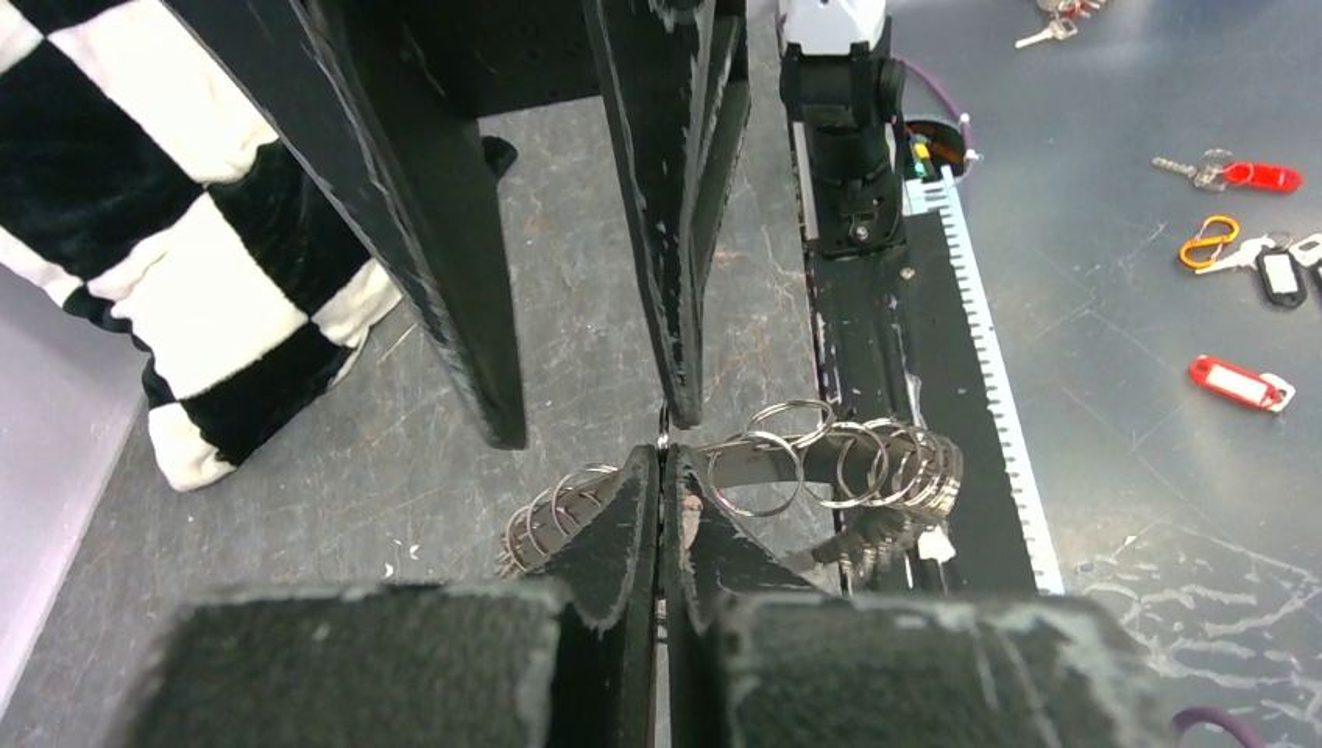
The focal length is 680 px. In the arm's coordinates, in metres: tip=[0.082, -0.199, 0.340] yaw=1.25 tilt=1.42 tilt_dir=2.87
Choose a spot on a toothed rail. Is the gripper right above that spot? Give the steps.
Toothed rail: pixel (982, 343)
Spot straight below the gripper: (816, 660)
Gap right in the picture ≈ 0.146 m
Gap up in the picture ≈ 0.212 m
Picture right, in the arm's axes = (cos(yaw), sin(yaw)) = (cos(1.25), sin(1.25)) = (0.315, 0.949)
Picture up, in the arm's axes = (-sin(yaw), cos(yaw)) = (-0.949, 0.315)
Move = gap right · picture right + gap up · picture up = 0.146 · (0.315, 0.949) + 0.212 · (-0.949, 0.315) = (-0.155, 0.205) m
Target = tip + move = (0.082, -0.199) + (-0.155, 0.205) = (-0.073, 0.006) m
Distance to move = √((-0.155)² + 0.205²) = 0.257 m
Lined up (within 0.02 m)? 0.257 ≥ 0.02, so no
